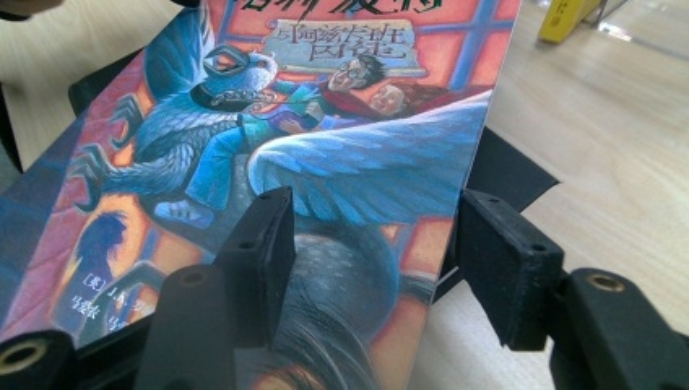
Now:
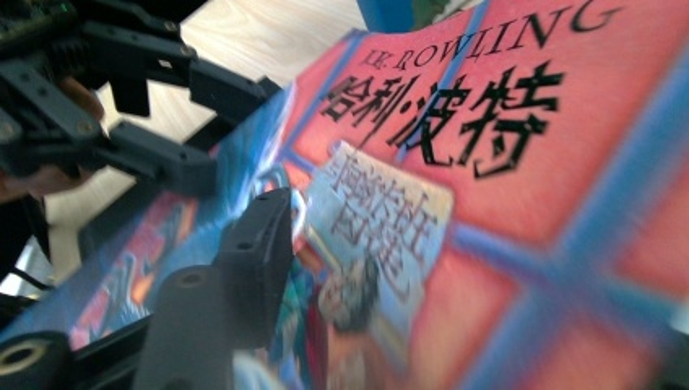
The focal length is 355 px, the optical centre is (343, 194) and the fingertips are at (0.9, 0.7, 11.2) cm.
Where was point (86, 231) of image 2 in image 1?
[80, 85]
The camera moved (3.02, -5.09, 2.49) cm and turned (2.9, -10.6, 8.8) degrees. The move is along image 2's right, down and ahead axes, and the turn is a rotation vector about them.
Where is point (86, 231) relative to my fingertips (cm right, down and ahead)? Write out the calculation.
In image 1: (80, 85)
Lens distortion: small
Without the rotation = (80, 85) rotated by (-2.9, 10.6, -8.8) degrees = (162, 147)
Parallax in y = 147 − 231 = -84 px
Pixels from centre = 147 − 194 = -47 px
Depth = (focal length × move down − pixels from centre × move ahead) ÷ parallax = (355 × (-5.09) − (-47) × 2.49) ÷ (-84) = (-1806.95 − (-117.03)) ÷ (-84) = -1689.92 ÷ (-84) = 20.1 cm
Right of the camera = (x − centre x) × depth ÷ focal length = (86 − 343) × 20.1 ÷ 355 = -14.6 cm
Down from the camera = (y − centre y) × depth ÷ focal length = (231 − 194) × 20.1 ÷ 355 = 2.1 cm
Offset = (right, down, depth) − fingertips = (-14.6, 2.1, 20.1) − (0.9, 0.7, 11.2) = (-15.5, 1.4, 8.9) cm
Between the fingers? no
